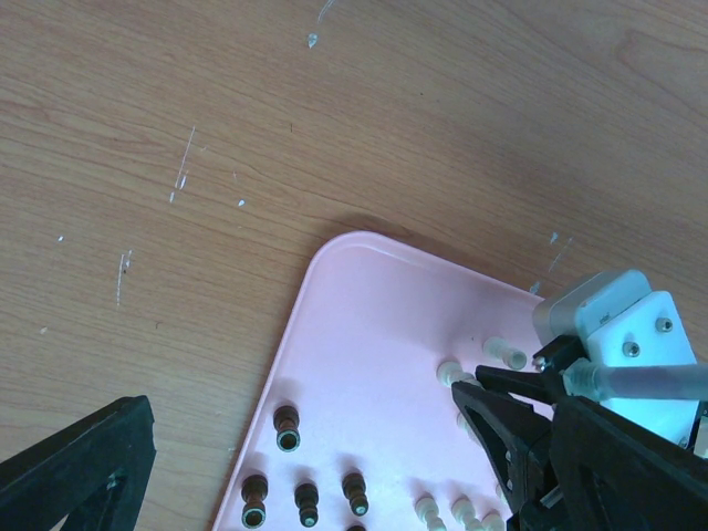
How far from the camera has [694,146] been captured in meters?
0.314

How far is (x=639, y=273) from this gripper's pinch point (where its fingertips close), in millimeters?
131

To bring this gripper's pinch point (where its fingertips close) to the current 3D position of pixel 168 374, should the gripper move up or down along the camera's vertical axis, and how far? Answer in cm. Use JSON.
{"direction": "down", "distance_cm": 3.1}

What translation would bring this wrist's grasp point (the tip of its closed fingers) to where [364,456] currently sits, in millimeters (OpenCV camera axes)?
(9, 92, 194)

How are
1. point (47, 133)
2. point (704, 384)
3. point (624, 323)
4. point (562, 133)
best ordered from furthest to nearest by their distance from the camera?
point (562, 133) → point (47, 133) → point (624, 323) → point (704, 384)

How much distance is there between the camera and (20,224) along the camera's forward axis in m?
0.242

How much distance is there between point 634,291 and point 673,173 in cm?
21.6

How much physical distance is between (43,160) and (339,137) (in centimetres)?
17.0

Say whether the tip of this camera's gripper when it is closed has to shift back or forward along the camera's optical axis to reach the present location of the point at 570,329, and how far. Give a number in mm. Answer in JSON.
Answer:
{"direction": "forward", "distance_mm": 61}

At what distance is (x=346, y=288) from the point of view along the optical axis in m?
0.276

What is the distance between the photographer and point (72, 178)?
24.5 centimetres

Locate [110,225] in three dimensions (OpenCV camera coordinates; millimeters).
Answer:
(-140, -25, 251)

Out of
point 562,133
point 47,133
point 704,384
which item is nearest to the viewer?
point 704,384

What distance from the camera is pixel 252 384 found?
274 millimetres

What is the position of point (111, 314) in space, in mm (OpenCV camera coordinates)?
(-142, 28, 255)

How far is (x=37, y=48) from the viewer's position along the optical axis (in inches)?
9.28

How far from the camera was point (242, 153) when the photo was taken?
0.852 feet

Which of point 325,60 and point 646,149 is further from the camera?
point 646,149

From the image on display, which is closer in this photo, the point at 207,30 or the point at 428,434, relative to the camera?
the point at 207,30

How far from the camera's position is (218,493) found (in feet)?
0.908

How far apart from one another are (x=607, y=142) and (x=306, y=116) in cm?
21.1

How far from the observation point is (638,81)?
11.83 inches

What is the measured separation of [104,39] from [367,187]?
172mm

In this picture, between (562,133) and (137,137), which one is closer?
(137,137)

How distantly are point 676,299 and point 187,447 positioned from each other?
1.197 ft

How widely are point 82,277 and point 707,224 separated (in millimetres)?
433

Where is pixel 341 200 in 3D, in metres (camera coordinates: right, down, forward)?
(-0.005, -0.042, 0.273)
